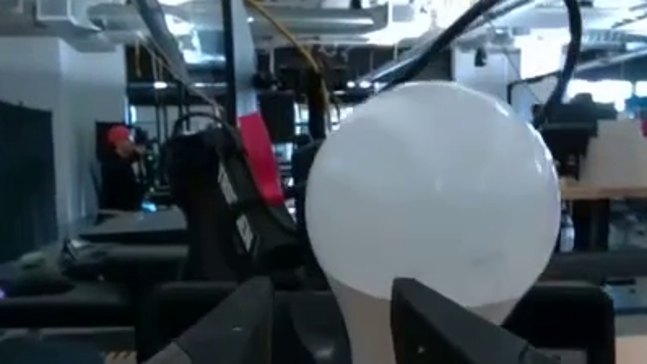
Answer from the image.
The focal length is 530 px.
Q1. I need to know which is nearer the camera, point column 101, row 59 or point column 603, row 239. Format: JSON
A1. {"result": "point column 603, row 239"}

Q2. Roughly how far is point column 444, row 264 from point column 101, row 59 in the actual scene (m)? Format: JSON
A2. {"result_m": 5.80}

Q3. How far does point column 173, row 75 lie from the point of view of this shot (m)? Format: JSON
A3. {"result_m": 5.04}

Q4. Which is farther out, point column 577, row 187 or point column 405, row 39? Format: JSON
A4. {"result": "point column 405, row 39"}

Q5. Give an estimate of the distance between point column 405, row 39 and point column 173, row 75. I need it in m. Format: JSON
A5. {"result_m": 2.34}

